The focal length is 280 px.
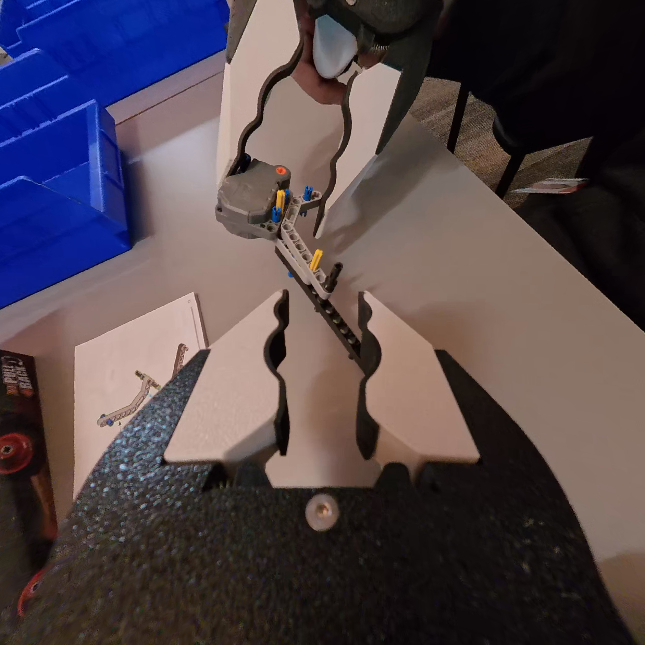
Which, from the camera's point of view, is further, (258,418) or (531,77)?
(531,77)

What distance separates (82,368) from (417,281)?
312mm

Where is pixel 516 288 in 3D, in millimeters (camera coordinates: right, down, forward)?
(148, -26, 209)

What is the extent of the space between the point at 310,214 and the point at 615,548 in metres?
0.31

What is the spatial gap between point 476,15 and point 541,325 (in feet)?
0.75

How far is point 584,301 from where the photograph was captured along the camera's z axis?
19.5 cm

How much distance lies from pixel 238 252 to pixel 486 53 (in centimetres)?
26.3

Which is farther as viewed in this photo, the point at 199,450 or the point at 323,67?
the point at 323,67

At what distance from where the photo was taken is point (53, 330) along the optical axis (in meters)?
0.28

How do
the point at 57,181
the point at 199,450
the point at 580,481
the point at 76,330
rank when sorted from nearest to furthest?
the point at 199,450
the point at 580,481
the point at 76,330
the point at 57,181

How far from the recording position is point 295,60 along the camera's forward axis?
0.15m

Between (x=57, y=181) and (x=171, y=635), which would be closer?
(x=171, y=635)

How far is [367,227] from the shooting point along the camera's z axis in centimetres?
25.6

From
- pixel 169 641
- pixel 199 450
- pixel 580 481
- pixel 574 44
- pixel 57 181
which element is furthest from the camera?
pixel 57 181

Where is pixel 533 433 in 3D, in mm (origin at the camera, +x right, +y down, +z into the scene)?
(134, 70, 174)

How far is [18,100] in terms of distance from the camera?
1.021ft

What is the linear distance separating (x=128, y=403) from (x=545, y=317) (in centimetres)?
33.6

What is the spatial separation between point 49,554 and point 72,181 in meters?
0.42

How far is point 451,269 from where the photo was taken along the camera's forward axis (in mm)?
225

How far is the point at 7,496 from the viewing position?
7.66 inches

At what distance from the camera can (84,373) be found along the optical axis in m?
0.26

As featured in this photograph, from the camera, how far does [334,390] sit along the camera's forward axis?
0.21 m

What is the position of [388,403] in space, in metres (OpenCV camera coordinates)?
(0.018, 0.022, 0.076)
